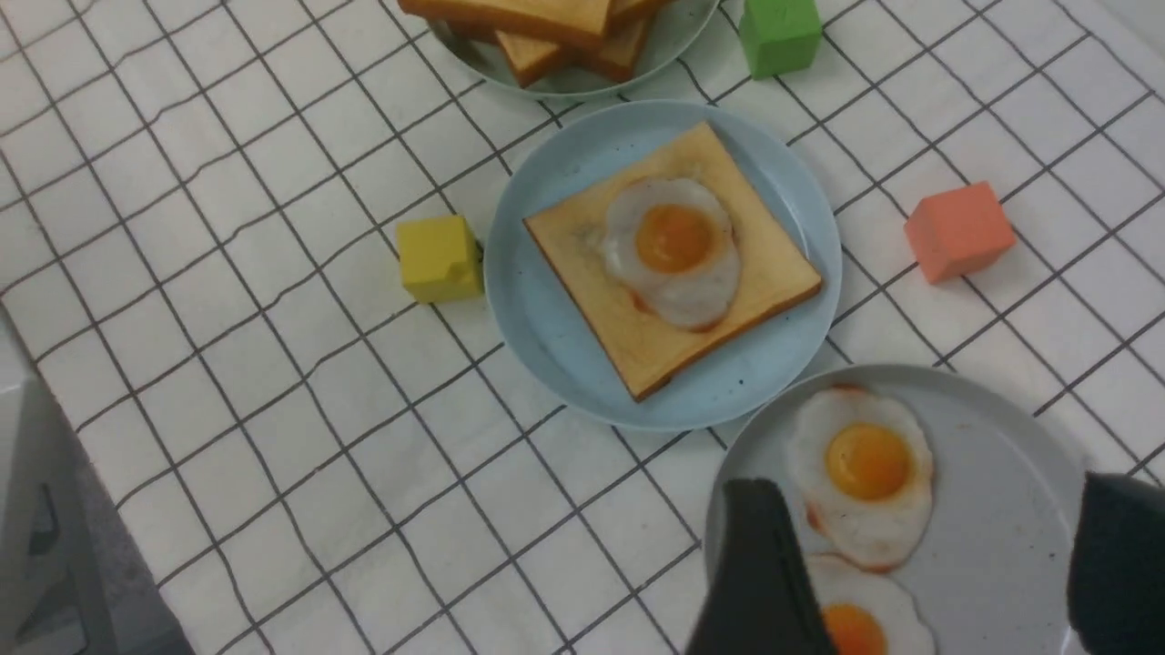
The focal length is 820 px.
**Do you know how wide the egg near <669, 248> is?**
0.08 m

